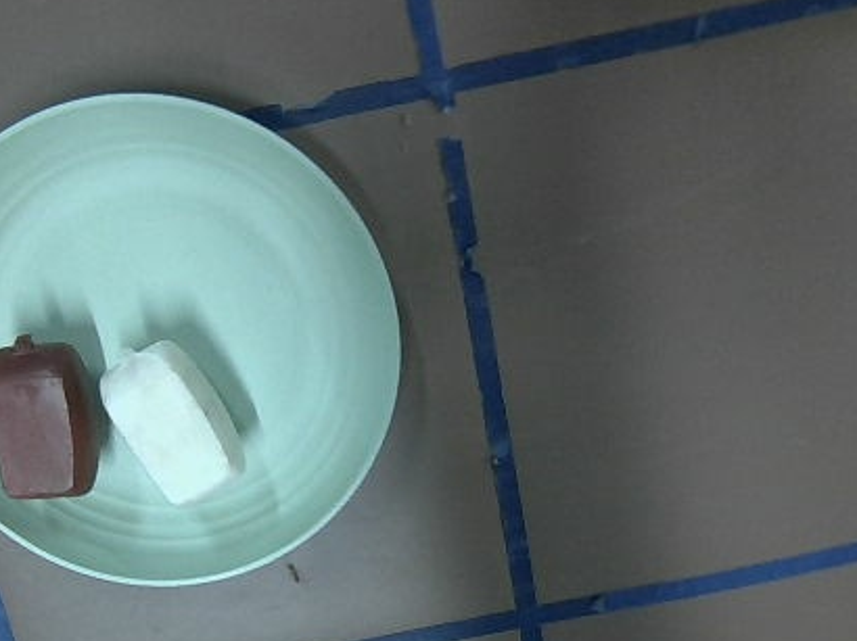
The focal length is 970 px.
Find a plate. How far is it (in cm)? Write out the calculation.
Position in the image: (124, 222)
Opposite edges: (149, 95), (149, 583)
Size in the image = 583 - 95 = 488 px
Physical size: about 19.6 cm
Depth = focal length * physical size / size in the image = 970 * 19.6 / 488 = 39.0 cm
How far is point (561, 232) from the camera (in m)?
0.40
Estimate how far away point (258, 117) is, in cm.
38.7
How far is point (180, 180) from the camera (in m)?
0.39
